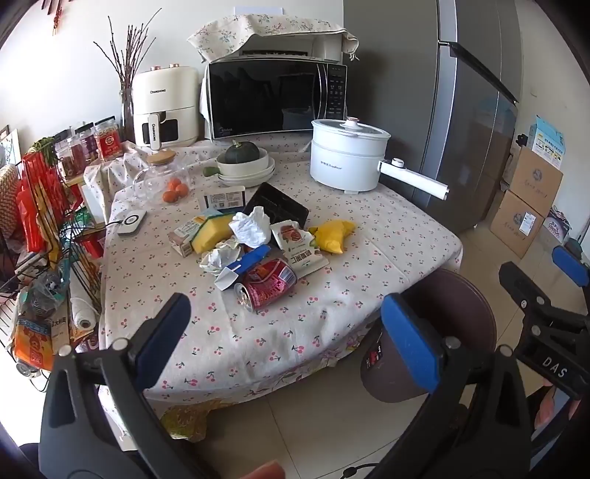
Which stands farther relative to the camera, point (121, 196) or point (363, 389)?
point (121, 196)

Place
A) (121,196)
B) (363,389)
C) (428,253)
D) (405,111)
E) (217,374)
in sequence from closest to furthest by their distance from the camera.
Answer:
(217,374), (428,253), (363,389), (121,196), (405,111)

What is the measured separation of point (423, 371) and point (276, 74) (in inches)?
28.55

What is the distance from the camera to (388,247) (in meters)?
0.423

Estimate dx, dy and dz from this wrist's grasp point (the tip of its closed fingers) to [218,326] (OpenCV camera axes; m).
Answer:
(-0.095, 0.100, 0.163)

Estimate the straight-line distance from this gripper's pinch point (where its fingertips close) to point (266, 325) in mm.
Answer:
187

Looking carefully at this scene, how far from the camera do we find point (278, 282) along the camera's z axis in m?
0.323

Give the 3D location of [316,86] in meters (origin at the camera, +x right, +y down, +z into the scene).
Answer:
(0.100, -0.466, 0.617)

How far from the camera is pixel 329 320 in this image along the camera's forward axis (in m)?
0.305

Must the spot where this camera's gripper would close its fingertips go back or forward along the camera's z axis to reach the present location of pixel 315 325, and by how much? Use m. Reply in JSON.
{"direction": "forward", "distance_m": 0.167}

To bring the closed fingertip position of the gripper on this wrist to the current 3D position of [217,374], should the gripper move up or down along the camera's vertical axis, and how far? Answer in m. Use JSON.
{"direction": "down", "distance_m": 0.150}

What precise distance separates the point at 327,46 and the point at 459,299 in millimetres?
808

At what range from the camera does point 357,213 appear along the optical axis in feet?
1.745

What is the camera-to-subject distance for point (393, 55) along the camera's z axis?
556 millimetres

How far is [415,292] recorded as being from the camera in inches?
17.76

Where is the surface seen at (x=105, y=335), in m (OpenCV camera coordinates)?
(-0.284, 0.165, 0.246)

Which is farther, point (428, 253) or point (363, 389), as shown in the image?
point (363, 389)

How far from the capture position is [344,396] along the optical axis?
0.447 metres

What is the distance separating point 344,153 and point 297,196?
170 mm

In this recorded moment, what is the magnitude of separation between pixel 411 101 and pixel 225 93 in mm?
592

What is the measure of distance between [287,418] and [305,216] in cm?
48.3

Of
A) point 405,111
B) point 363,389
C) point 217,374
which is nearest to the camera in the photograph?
point 217,374

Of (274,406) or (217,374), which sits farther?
(274,406)

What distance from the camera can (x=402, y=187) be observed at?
0.737 metres

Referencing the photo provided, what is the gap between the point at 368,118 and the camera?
2.657 ft

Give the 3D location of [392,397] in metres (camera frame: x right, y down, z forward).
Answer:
(0.254, 0.393, 0.384)

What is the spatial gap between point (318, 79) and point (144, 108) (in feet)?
1.863
